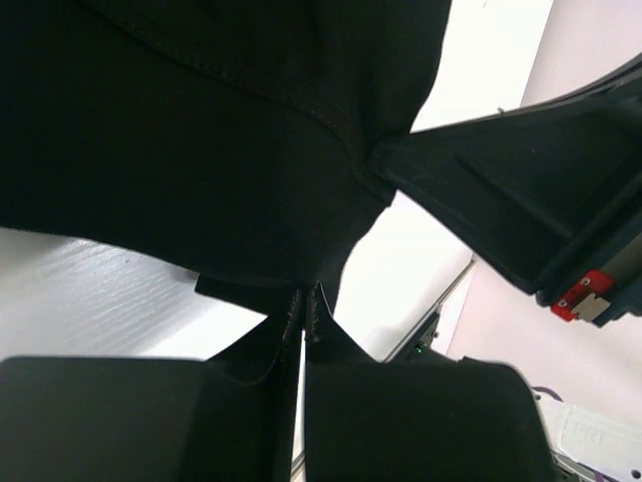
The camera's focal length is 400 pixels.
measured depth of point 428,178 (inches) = 6
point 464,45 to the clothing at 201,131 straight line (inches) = 12
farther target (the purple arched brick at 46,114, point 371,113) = purple arched brick not found
